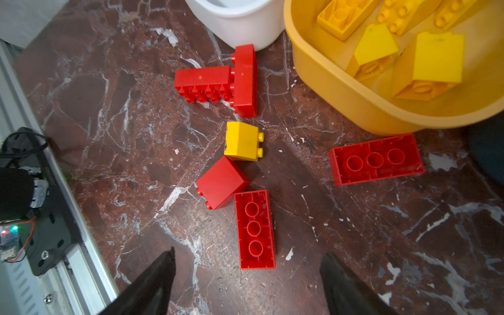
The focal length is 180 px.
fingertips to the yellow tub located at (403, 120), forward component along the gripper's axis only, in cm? 4.9 centimetres ahead.
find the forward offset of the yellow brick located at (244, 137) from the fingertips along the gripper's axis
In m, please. 0.103 metres.
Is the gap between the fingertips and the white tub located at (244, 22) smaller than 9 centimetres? Nope.
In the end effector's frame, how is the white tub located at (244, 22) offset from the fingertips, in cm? Shift 0.2 centimetres to the right, 11.9 centimetres up and 13.9 centimetres forward.
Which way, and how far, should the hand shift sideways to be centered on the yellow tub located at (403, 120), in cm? Something like 10.3 centimetres to the right.
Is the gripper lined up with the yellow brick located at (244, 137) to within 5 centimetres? Yep.
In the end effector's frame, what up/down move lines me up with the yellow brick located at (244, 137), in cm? Go 2.6 centimetres up.
